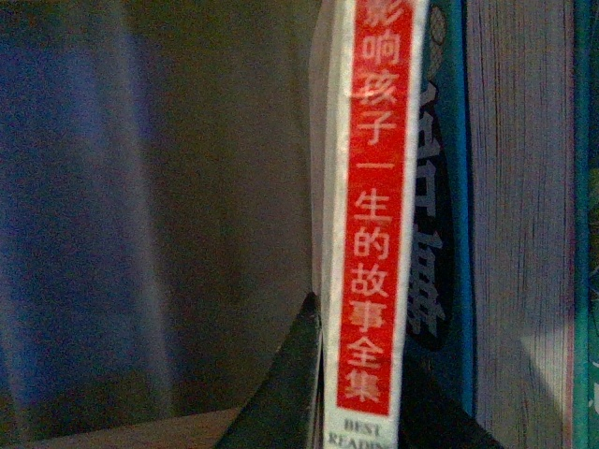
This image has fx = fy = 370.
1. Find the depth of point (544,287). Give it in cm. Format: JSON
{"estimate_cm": 10.8}
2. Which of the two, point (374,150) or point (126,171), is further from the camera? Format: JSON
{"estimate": "point (126,171)"}
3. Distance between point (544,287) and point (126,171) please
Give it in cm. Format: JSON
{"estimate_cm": 35.6}
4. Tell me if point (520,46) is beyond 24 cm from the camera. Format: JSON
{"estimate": false}
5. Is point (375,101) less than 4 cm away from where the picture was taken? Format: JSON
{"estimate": false}
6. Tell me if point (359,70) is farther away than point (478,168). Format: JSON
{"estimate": false}
